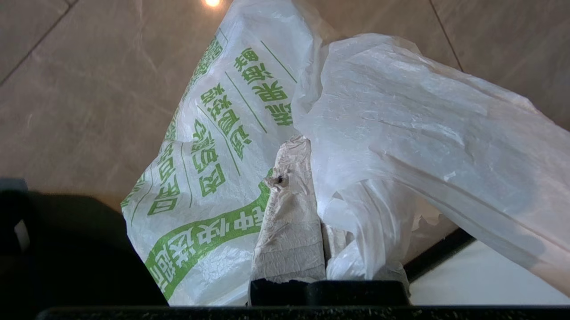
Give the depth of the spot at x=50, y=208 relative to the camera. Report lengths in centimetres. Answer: It's roughly 48.3 cm from the lens.
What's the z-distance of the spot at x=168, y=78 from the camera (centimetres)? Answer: It's about 43.4 cm away.
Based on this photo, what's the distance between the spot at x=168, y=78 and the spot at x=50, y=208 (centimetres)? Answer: I'd say 30.5 cm.
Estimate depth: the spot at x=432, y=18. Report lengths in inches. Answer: I'd estimate 18.7 in.
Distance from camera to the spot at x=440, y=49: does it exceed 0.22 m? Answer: Yes
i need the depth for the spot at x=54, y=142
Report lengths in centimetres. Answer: That's 44.0 cm.
